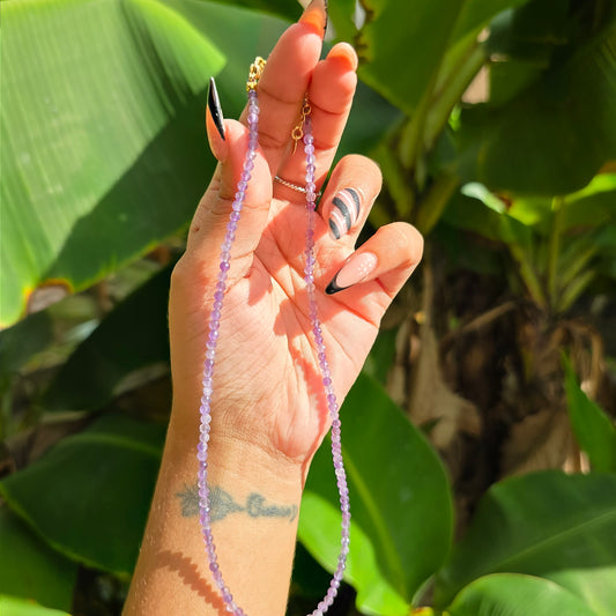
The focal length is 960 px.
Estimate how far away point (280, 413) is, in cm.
43.9
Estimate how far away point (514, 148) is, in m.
0.589
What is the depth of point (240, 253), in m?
0.414
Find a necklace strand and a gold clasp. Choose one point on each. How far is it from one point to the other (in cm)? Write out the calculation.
Necklace strand: pixel (321, 365), depth ≈ 43.8 cm
Gold clasp: pixel (301, 124), depth ≈ 41.1 cm
Difference in the image plane ≈ 10.5 cm
Depth difference = 43.8 − 41.1 = 2.7 cm
Straight-line distance = √(difference in the image plane² + depth difference²) = √(10.5² + 2.7²) = 10.8 cm
